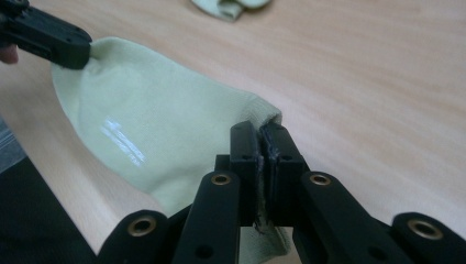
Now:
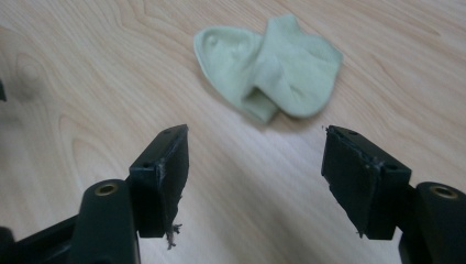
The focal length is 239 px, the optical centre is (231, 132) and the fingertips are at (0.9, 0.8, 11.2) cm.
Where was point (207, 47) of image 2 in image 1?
out of view
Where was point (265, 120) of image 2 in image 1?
[233, 13]
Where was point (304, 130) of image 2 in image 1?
[260, 16]
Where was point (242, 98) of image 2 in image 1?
[217, 3]
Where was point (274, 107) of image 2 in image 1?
[239, 6]
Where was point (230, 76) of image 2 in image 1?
out of view
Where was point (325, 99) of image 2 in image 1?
out of view
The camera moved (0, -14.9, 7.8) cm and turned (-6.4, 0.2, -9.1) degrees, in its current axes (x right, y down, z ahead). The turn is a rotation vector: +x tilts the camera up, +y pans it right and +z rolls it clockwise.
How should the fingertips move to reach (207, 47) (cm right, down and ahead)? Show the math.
Match in image 1: out of view, so can't triangulate
Estimated depth: about 19.8 cm
Right of the camera = (x - centre x) * depth / focal length = (207 - 231) * 19.8 / 239 = -2.0 cm
Down from the camera = (y - centre y) * depth / focal length = (47 - 132) * 19.8 / 239 = -7.0 cm
Offset = (right, down, depth) - fingertips = (-2.0, -7.0, 19.8) - (0.9, 0.8, 11.2) = (-2.9, -7.8, 8.6) cm
Would closing now pinch that exact spot? no
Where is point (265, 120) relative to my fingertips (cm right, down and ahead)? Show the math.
Match in image 1: (233, 13)
Lens distortion: small
Without the rotation = (233, 13) rotated by (6.4, -0.2, 9.1) degrees = (255, -20)
Parallax in y = -20 - 120 = -140 px
Pixels from centre = -20 - 132 = -152 px
Depth = (focal length * move down - pixels from centre * move ahead) / parallax = (239 * (-14.9) - (-152) * 7.8) / (-140) = (-3561.1 - (-1185.6)) / (-140) = -2375.5 / (-140) = 17.0 cm
Right of the camera = (x - centre x) * depth / focal length = (265 - 231) * 17.0 / 239 = 2.4 cm
Down from the camera = (y - centre y) * depth / focal length = (120 - 132) * 17.0 / 239 = -0.9 cm
Offset = (right, down, depth) - fingertips = (2.4, -0.9, 17.0) - (0.9, 0.8, 11.2) = (1.5, -1.7, 5.8) cm
Would closing now pinch that exact spot? no
